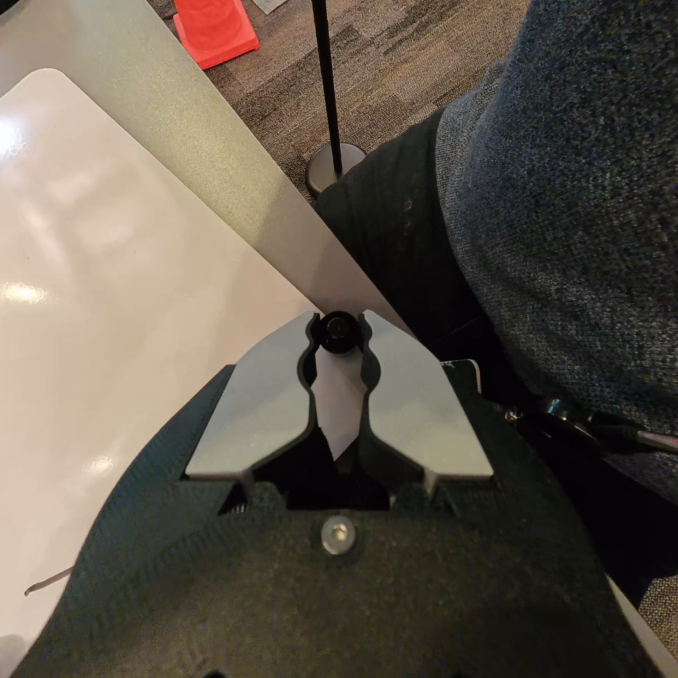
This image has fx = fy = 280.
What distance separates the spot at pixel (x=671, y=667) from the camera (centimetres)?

11.1 cm

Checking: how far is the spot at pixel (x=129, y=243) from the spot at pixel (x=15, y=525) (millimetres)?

156 mm

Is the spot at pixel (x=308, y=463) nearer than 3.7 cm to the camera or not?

No

